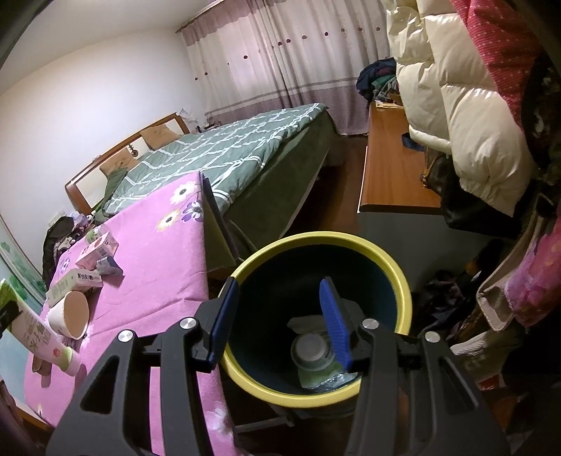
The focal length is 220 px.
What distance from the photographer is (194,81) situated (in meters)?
2.77

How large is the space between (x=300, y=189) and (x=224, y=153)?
0.55 m

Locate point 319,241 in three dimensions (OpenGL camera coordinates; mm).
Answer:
(60, -17, -308)

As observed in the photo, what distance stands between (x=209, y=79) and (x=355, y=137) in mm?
2410

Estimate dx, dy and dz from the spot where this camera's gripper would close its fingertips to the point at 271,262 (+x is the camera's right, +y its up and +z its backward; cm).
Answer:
(-1.1, -1.3, -19.0)

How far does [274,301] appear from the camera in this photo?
0.34 meters

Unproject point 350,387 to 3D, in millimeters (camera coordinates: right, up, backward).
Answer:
(64, -139, -144)

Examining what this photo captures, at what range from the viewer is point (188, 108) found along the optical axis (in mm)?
2804

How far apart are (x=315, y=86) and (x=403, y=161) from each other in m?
2.31

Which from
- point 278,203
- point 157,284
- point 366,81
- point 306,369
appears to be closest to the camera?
point 157,284

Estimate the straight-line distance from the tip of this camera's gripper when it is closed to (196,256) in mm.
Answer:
189

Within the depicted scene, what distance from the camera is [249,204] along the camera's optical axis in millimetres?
878

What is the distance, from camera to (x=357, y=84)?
166.2 centimetres

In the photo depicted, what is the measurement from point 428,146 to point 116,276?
555 millimetres

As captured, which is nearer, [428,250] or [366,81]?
[428,250]

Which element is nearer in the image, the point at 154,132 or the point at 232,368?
the point at 232,368

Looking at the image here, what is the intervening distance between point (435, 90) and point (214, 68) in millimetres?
3520

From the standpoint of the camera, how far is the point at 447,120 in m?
0.17

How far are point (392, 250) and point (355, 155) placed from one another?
1.85 metres

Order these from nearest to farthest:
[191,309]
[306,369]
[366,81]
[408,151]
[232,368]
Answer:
[232,368], [191,309], [306,369], [408,151], [366,81]

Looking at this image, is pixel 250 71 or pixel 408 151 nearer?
pixel 408 151

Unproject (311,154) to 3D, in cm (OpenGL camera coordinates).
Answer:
(22.7, 51.0, -140.4)

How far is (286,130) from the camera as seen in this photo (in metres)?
1.27

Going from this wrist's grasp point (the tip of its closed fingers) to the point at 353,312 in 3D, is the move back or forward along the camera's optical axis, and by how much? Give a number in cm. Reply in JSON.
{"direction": "back", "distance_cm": 4.4}

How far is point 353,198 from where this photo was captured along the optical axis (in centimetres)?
158.2

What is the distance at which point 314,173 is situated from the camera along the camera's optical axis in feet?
4.71

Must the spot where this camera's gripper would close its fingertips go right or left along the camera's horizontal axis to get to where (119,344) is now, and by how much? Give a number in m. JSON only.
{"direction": "left", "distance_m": 0.059}
